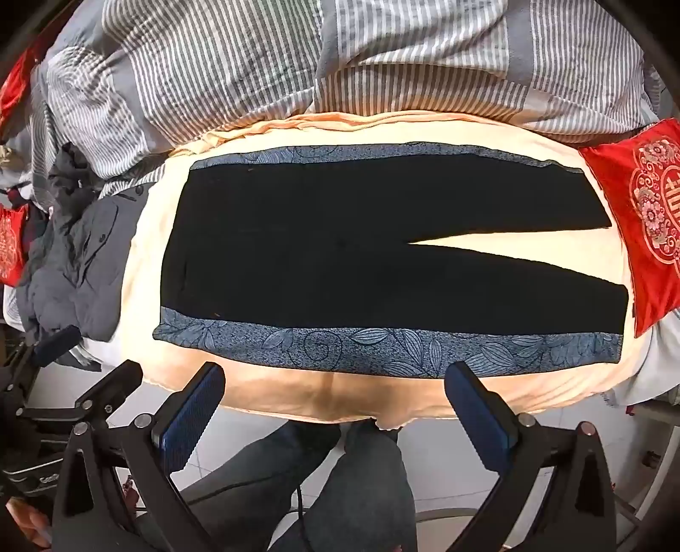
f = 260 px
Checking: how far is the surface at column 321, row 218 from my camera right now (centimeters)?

34.1 cm

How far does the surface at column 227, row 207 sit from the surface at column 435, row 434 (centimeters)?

84.5 cm

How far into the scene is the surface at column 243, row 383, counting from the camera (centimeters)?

30.5 cm

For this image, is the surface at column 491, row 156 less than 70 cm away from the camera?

yes

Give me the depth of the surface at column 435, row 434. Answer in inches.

28.5 in

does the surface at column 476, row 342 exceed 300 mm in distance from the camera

no

